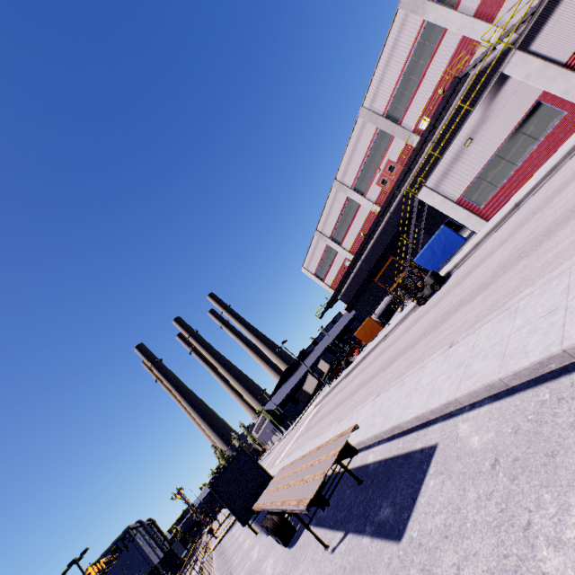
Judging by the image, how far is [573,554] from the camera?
9.51 ft

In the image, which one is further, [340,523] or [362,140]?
[362,140]

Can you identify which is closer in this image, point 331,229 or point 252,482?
point 252,482

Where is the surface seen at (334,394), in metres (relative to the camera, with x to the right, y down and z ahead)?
(5.38, 12.25, 32.81)

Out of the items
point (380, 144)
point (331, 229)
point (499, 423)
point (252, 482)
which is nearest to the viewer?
point (499, 423)

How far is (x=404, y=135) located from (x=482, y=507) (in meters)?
29.8

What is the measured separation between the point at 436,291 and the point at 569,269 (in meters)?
15.2

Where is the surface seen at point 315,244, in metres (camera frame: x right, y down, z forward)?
(4.16, -6.28, 42.28)

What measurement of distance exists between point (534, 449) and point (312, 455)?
21.9ft

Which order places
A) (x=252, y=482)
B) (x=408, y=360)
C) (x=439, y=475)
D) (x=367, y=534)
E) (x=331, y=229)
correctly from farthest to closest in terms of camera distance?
(x=331, y=229) → (x=252, y=482) → (x=408, y=360) → (x=367, y=534) → (x=439, y=475)

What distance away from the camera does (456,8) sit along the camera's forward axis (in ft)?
67.8

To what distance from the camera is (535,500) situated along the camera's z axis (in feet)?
11.9

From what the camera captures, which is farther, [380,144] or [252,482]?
[380,144]

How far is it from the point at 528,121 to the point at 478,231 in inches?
265

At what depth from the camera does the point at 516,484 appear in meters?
4.04

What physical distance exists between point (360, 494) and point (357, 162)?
30.9 meters

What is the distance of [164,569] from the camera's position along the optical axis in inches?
1880

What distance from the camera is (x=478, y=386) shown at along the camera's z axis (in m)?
5.73

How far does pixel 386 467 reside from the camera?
26.6 ft

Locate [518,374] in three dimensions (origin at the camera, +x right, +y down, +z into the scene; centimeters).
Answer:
(404, 151, 502)

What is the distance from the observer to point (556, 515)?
10.8 feet

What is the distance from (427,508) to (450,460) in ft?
3.34

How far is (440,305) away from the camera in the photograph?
1560 cm
